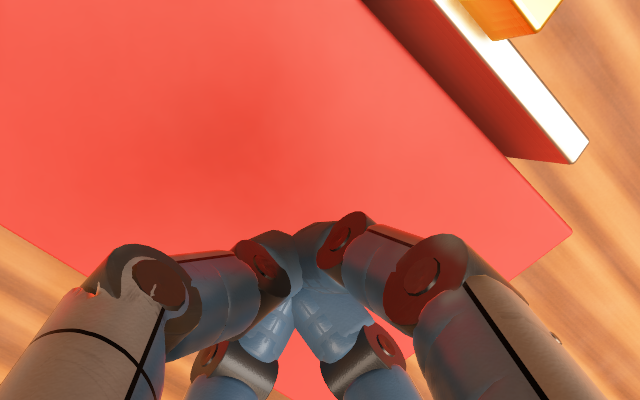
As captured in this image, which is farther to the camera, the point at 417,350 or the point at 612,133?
the point at 612,133

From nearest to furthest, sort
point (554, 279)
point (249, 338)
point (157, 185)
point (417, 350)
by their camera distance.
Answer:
point (417, 350)
point (249, 338)
point (157, 185)
point (554, 279)

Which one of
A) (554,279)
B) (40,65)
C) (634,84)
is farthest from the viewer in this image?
(554,279)

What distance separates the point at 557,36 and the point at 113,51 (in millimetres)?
239

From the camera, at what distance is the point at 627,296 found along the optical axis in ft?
1.249

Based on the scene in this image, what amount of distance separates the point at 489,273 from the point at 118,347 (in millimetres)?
55

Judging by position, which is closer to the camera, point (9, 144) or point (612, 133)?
point (9, 144)

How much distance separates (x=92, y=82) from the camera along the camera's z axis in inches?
6.54

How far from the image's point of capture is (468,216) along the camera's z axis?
0.202 metres

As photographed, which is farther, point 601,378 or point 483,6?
point 601,378

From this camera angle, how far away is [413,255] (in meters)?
0.087

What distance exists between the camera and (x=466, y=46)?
156 millimetres

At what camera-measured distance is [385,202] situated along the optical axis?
7.72 inches

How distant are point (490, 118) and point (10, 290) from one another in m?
0.322

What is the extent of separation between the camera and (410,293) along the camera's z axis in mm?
80

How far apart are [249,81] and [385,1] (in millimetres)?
52

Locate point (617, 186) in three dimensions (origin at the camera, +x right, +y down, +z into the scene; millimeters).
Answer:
(198, -9, 334)

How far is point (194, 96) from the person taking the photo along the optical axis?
171 millimetres

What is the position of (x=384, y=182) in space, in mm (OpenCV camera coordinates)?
(25, -7, 192)

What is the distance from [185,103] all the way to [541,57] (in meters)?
0.215

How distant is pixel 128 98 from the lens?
0.556 ft

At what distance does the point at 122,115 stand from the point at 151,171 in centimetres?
2.2

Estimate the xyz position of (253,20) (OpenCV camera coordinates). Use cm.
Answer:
(-2.1, -5.8, 16.1)
